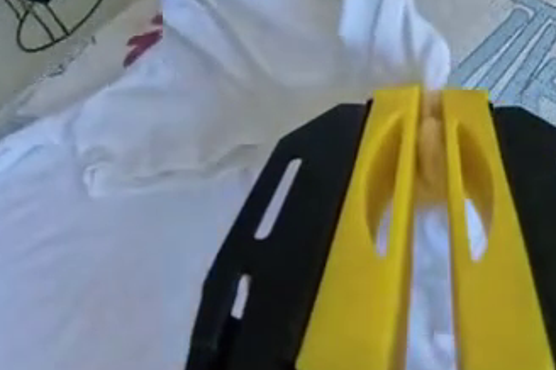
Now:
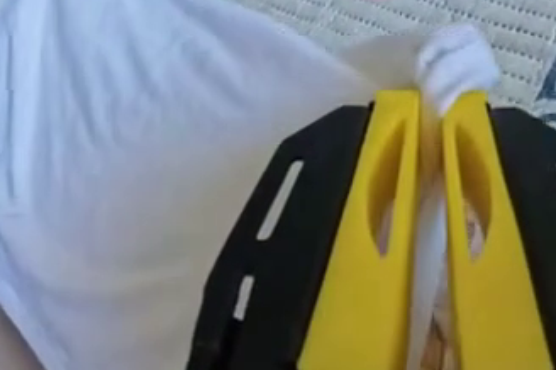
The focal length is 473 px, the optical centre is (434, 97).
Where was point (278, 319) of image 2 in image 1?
on the gripper
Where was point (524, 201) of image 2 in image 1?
on the gripper
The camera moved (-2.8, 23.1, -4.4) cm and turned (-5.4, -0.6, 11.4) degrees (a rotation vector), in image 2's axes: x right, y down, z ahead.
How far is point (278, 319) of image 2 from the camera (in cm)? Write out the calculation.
Match in image 1: it moves with the camera, so can't triangulate
Depth by eye ≈ 6.4 cm
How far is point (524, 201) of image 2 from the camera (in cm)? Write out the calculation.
Match in image 1: it moves with the camera, so can't triangulate
Depth by eye ≈ 8.3 cm
